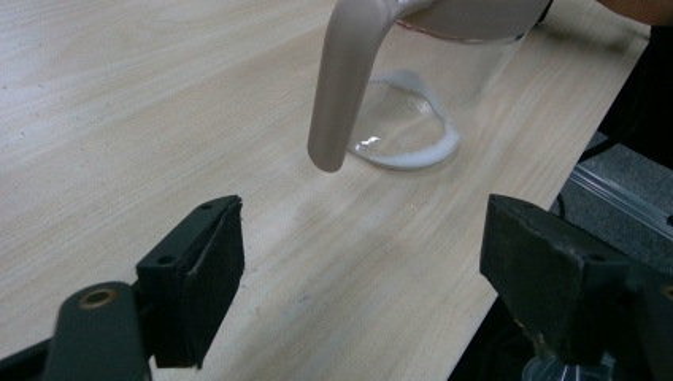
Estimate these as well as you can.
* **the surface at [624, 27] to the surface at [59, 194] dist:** 0.465m
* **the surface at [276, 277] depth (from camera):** 0.137m
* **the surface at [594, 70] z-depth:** 0.273m
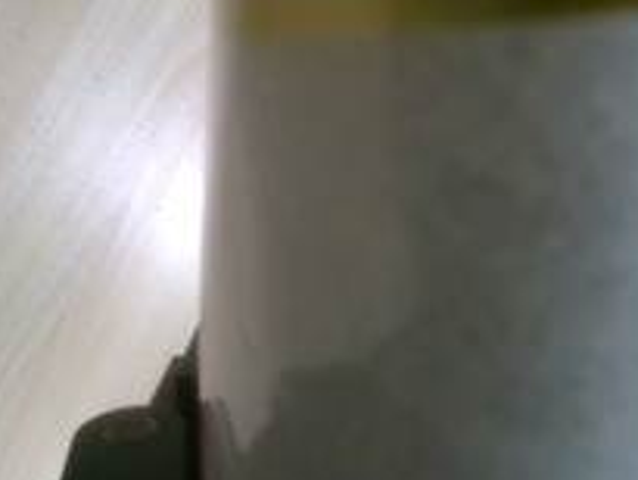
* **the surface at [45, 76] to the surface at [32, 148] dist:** 0.023m
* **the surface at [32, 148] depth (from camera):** 0.217m
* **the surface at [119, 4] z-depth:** 0.227m
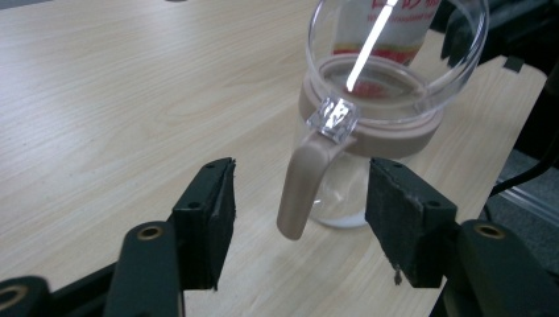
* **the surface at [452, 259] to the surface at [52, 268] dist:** 0.203m
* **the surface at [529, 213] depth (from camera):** 1.083m
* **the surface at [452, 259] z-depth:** 0.070m
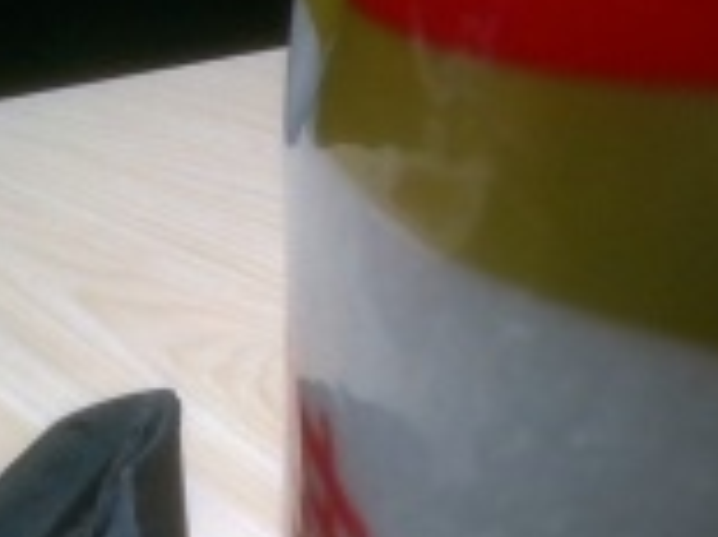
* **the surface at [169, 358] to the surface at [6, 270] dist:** 0.102m
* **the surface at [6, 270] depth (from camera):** 0.380m
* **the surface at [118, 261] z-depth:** 0.383m
